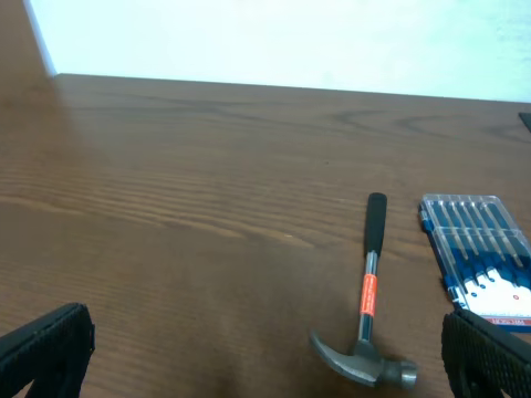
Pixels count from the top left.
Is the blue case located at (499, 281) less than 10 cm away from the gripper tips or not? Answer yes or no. No
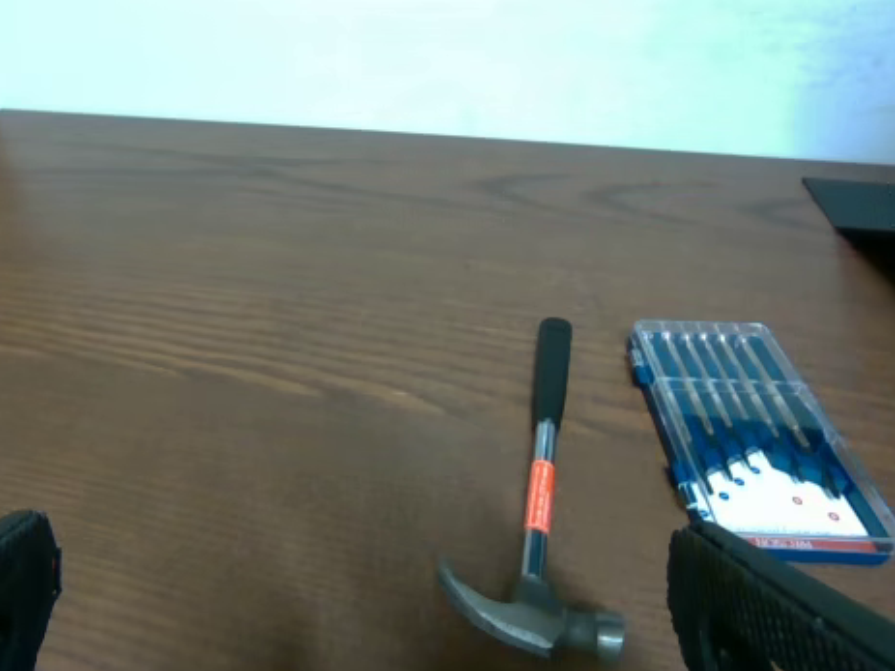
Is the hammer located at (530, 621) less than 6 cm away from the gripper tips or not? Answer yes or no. No
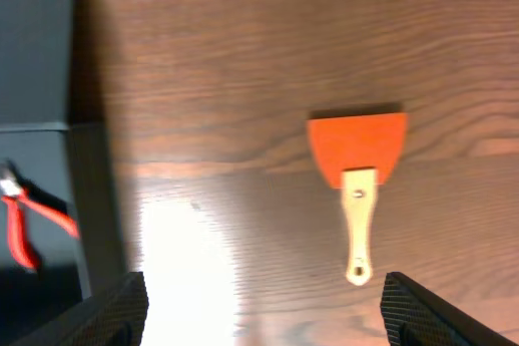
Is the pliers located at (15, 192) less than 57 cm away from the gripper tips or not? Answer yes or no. Yes
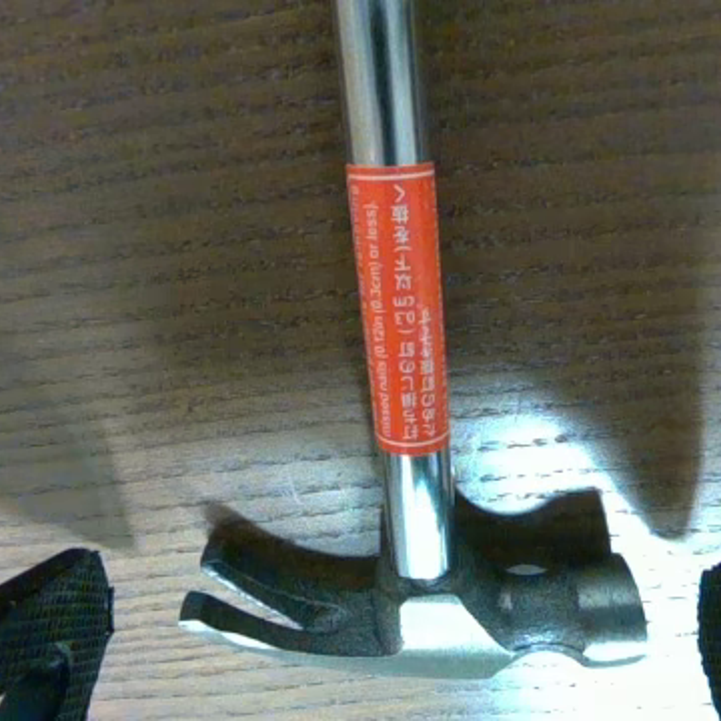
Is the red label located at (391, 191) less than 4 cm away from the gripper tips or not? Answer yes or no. No
